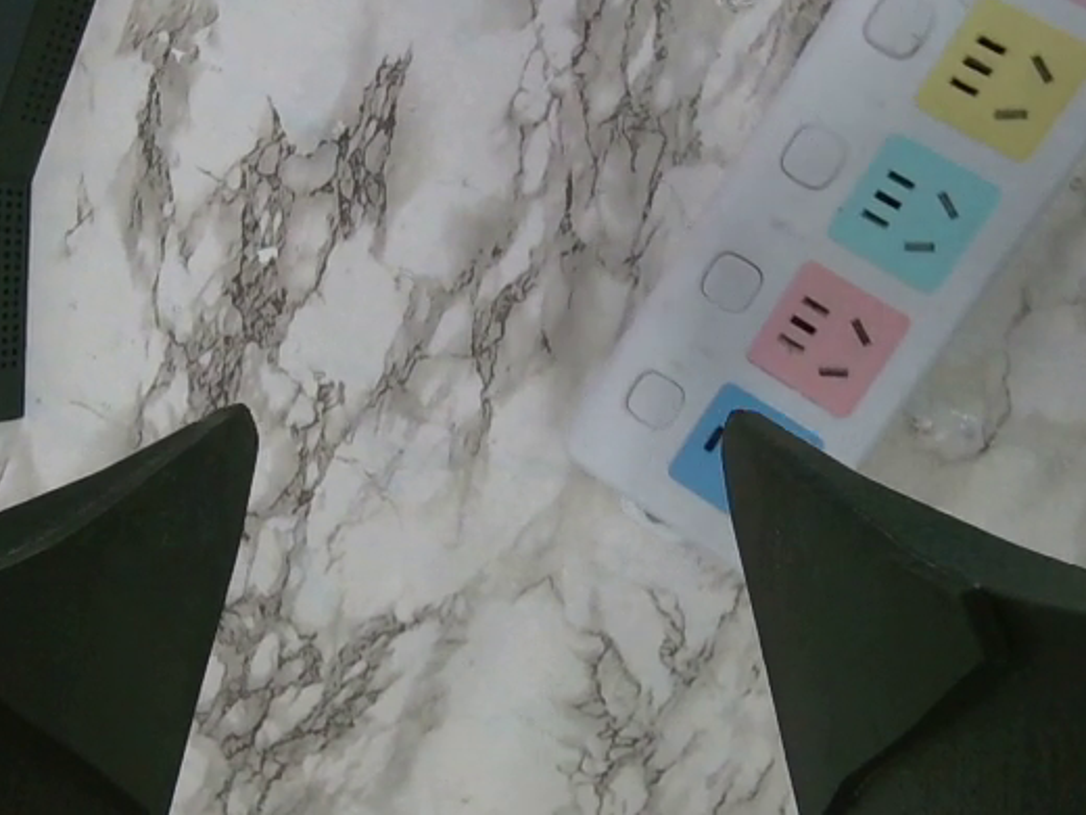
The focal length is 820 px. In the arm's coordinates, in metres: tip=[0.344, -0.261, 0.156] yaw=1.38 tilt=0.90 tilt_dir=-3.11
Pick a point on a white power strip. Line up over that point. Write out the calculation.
White power strip: at (980, 53)
Going straight down, the gripper lands at: (592, 382)
Gap right in the image ≈ 0.107 m
Gap up in the image ≈ 0.092 m
Image right, in the arm's axes = (cos(yaw), sin(yaw)) = (cos(1.38), sin(1.38)) = (0.190, 0.982)
Image up, in the arm's axes = (-sin(yaw), cos(yaw)) = (-0.982, 0.190)
Move = gap right × image right + gap up × image up = 0.107 × (0.190, 0.982) + 0.092 × (-0.982, 0.190) = (-0.070, 0.123) m
New position = tip + move = (0.344, -0.261) + (-0.070, 0.123) = (0.274, -0.138) m
Distance to move = √((-0.070)² + 0.123²) = 0.142 m
Lined up to begin with (within 0.02 m)? 0.142 ≥ 0.02, so no
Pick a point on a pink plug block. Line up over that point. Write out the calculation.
Pink plug block: at (832, 335)
Going straight down, the gripper lands at: (592, 382)
Gap right in the image ≈ 0.069 m
Gap up in the image ≈ 0.015 m
Image right, in the arm's axes = (cos(yaw), sin(yaw)) = (cos(1.38), sin(1.38)) = (0.190, 0.982)
Image up, in the arm's axes = (-sin(yaw), cos(yaw)) = (-0.982, 0.190)
Move = gap right × image right + gap up × image up = 0.069 × (0.190, 0.982) + 0.015 × (-0.982, 0.190) = (-0.002, 0.071) m
New position = tip + move = (0.344, -0.261) + (-0.002, 0.071) = (0.342, -0.190) m
Distance to move = √((-0.002)² + 0.071²) = 0.071 m
Lined up to begin with (within 0.02 m)? 0.071 ≥ 0.02, so no
